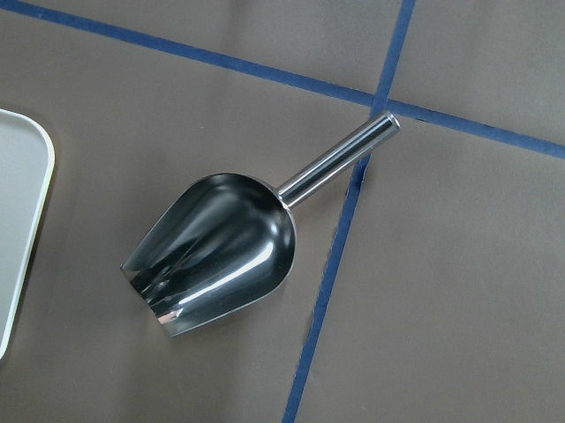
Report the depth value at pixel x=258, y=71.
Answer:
about 33 centimeters
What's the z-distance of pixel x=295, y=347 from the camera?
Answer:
about 33 centimeters
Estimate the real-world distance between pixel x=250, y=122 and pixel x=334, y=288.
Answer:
about 15 centimeters
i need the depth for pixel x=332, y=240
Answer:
about 33 centimeters
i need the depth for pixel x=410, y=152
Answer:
about 33 centimeters
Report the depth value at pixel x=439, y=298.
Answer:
about 33 centimeters
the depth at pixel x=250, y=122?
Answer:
about 33 centimeters
